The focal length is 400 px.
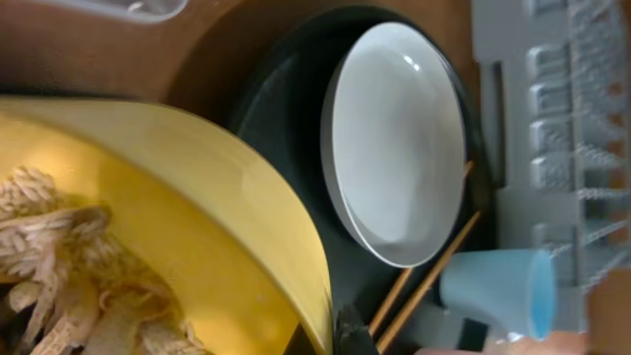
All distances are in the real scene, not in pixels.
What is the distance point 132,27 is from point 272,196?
13.6 centimetres

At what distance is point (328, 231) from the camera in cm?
26.7

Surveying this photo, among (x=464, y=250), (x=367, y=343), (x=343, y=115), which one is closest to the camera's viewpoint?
(x=367, y=343)

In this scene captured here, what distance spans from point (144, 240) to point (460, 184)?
1.002 feet

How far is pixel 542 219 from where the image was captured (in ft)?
1.343

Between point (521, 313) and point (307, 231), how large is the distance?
0.924ft

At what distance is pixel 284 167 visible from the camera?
0.244 meters

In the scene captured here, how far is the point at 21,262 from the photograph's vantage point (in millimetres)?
128

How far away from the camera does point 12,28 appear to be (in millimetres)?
157

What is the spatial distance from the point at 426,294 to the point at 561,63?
28.7 cm

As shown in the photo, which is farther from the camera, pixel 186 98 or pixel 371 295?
pixel 371 295

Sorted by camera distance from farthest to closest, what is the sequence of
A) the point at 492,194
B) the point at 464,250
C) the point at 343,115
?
the point at 492,194 > the point at 464,250 > the point at 343,115

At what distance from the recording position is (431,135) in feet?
1.199

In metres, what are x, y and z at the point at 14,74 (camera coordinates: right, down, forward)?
(-0.114, -0.039, 0.156)

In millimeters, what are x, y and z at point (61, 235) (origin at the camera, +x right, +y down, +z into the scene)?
(-81, 19, 130)

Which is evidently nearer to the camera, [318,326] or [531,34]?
[318,326]

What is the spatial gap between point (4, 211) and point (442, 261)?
0.333 meters

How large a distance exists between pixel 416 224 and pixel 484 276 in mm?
77

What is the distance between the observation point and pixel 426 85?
35.4 centimetres

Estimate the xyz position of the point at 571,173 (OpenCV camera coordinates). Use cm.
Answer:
(26.7, -0.5, 39.8)

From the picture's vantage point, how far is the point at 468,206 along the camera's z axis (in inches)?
16.62

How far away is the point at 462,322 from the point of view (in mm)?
401

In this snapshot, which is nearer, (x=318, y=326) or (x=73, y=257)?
(x=318, y=326)
